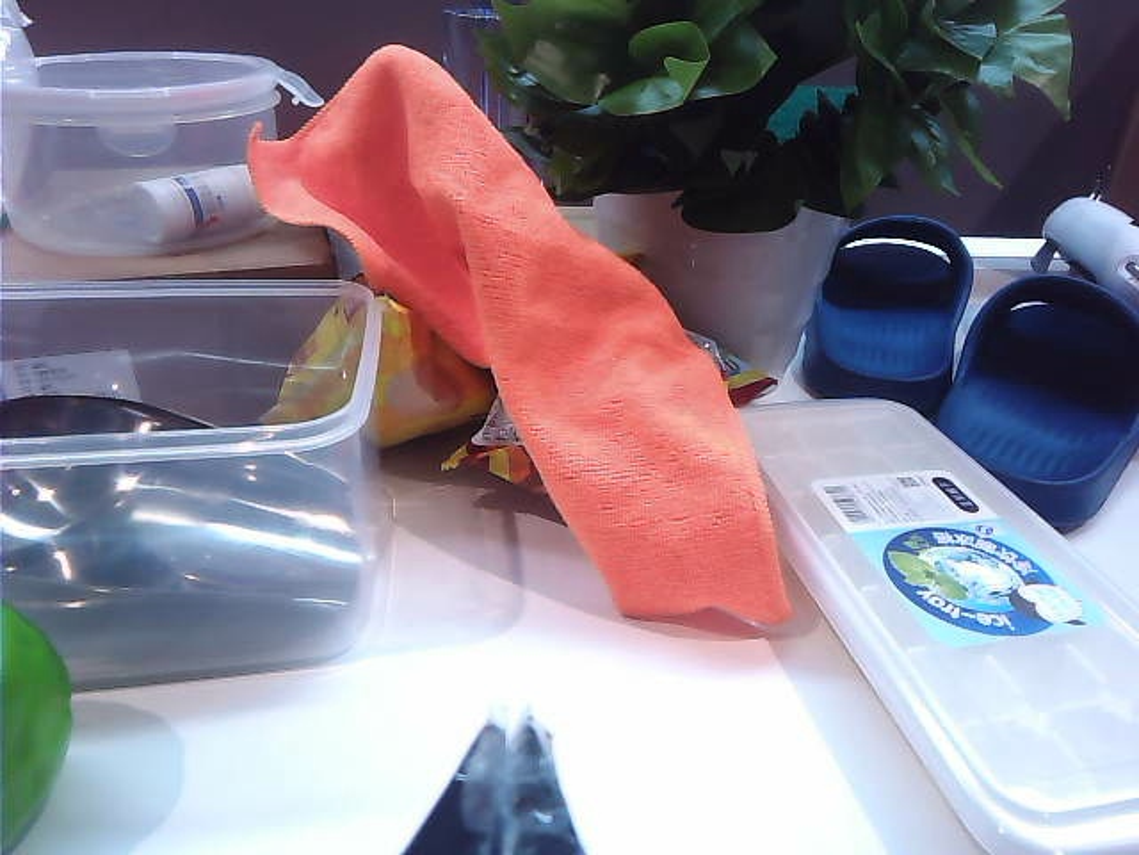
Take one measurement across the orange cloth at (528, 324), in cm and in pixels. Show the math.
Actual size ≈ 31.4 cm
Endpoints: (329, 100), (788, 617)
Apparent size = √((788 − 329)² + (617 − 100)²) = 691 px
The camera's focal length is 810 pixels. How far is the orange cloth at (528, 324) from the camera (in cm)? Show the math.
Distance from the camera = focal length × actual size / apparent size = 810 × 31.4 / 691 = 36.8 cm
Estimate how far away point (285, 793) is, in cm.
25.7
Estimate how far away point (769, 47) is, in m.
0.343
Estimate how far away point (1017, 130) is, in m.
0.665
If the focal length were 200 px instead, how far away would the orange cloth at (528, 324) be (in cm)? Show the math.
Distance from the camera = focal length × actual size / apparent size = 200 × 31.4 / 691 = 9.1 cm
